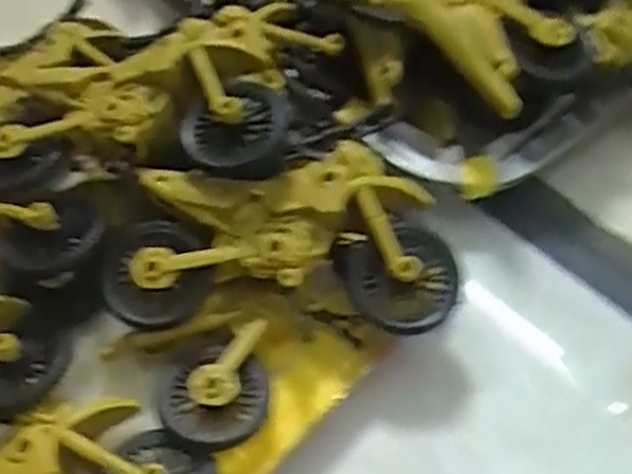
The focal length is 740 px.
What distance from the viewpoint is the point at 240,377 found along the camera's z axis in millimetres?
244

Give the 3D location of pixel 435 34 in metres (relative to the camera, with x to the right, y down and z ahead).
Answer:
(0.046, -0.077, 0.286)

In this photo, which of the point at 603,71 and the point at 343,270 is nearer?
the point at 343,270

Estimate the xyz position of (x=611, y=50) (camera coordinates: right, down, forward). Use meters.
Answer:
(0.118, -0.075, 0.303)

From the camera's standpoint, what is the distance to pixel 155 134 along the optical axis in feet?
0.87

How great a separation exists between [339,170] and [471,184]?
0.200 ft

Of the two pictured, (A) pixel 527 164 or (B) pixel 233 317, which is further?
(A) pixel 527 164

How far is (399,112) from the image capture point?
324 mm

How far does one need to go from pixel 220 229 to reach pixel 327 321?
50 millimetres

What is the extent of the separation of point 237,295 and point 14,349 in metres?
0.07

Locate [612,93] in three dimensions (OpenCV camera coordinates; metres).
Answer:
(0.123, -0.060, 0.315)

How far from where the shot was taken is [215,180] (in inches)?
9.96

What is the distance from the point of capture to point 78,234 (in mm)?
257

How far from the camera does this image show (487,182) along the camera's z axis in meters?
0.29

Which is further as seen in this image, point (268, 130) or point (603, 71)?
point (603, 71)

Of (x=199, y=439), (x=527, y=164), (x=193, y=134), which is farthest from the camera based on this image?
(x=527, y=164)

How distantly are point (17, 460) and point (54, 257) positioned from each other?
2.62 inches

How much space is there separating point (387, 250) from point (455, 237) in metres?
0.06

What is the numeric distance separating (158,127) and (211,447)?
11.2 centimetres

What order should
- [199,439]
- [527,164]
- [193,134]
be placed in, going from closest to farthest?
[199,439] → [193,134] → [527,164]

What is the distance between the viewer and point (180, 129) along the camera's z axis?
0.26 meters

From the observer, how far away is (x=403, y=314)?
0.25m

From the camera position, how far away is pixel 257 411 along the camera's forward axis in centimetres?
23.9
